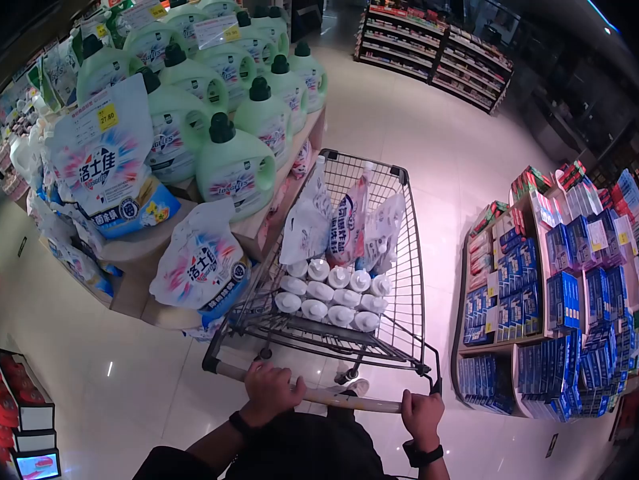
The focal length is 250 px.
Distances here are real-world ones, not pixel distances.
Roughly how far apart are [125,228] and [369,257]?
0.824 m

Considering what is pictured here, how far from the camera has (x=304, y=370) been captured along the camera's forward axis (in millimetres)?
1326

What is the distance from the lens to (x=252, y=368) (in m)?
0.404

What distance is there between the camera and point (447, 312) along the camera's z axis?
59.81 inches

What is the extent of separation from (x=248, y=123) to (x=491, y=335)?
1.490m

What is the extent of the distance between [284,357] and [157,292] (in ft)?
3.500

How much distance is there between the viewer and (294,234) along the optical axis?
68.4 cm

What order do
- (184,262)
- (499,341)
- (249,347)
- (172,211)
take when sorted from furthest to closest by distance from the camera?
1. (249,347)
2. (499,341)
3. (184,262)
4. (172,211)

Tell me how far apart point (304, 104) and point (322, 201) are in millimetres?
412

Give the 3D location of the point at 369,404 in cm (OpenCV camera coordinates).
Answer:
(9.9, 31.6, 39.1)

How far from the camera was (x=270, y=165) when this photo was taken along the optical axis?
689 mm

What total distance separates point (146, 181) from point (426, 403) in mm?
766

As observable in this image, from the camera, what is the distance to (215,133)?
491mm

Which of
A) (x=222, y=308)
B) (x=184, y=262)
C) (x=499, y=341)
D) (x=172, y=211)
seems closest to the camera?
(x=172, y=211)

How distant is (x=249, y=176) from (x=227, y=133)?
139 millimetres

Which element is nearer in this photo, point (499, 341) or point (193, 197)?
point (193, 197)

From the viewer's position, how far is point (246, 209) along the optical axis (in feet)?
2.353

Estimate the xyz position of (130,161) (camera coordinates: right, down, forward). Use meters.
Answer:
(-0.421, -0.182, 0.411)

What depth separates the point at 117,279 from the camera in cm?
59.5

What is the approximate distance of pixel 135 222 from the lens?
47.3 centimetres

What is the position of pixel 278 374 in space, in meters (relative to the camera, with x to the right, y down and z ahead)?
(-0.073, 0.241, 0.392)

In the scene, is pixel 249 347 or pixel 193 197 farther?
pixel 249 347
